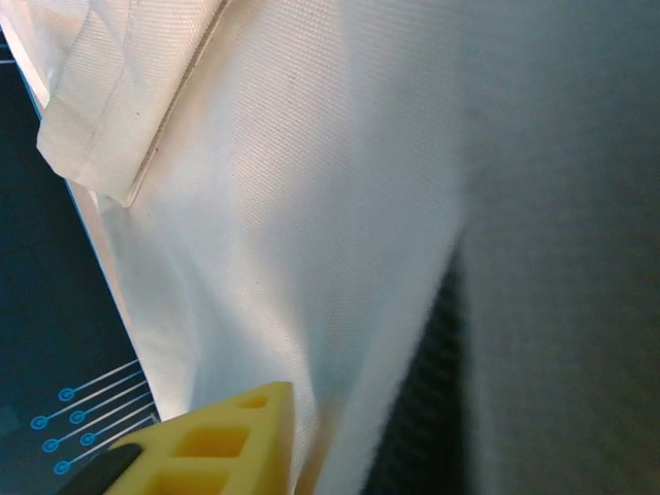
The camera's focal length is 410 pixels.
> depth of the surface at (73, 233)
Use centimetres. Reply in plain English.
It's about 53.6 cm away.
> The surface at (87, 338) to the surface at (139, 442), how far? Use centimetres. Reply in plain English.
Roughly 58.2 cm.
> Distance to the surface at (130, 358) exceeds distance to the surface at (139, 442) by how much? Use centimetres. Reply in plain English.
The surface at (130, 358) is 52.2 cm farther back.
